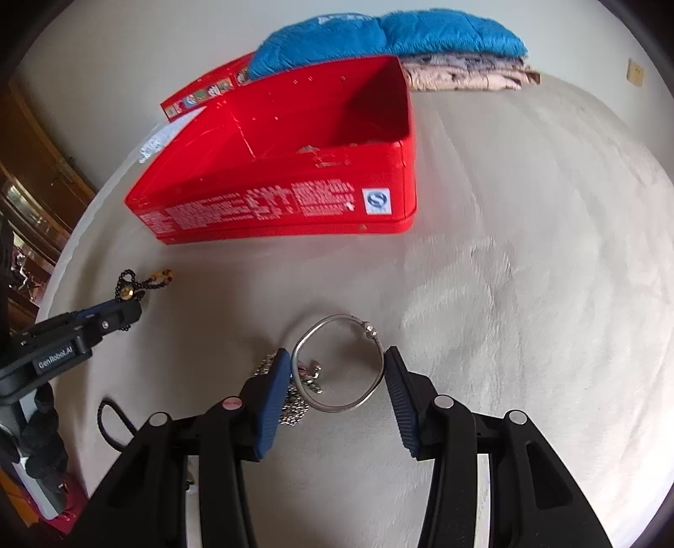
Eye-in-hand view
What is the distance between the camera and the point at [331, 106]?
0.284 m

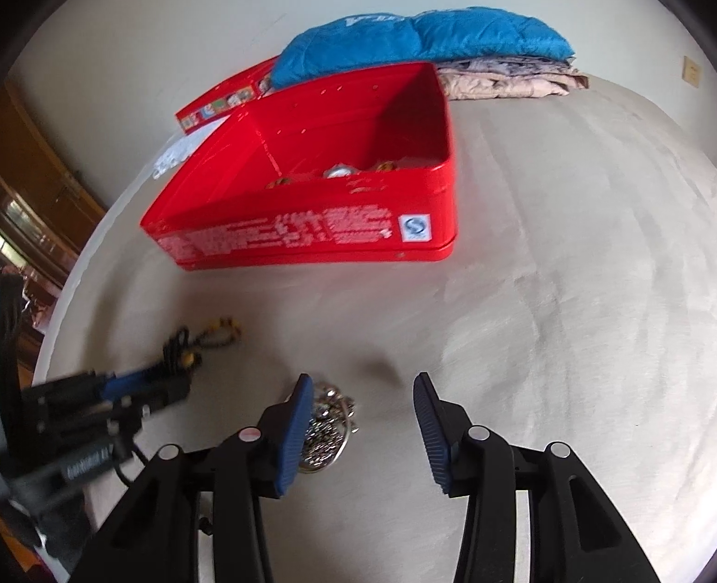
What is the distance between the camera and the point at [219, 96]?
0.417 m

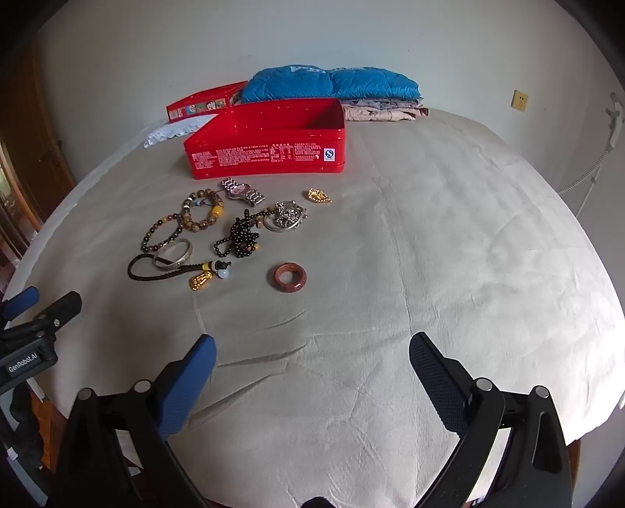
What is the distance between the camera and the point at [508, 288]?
0.199 m

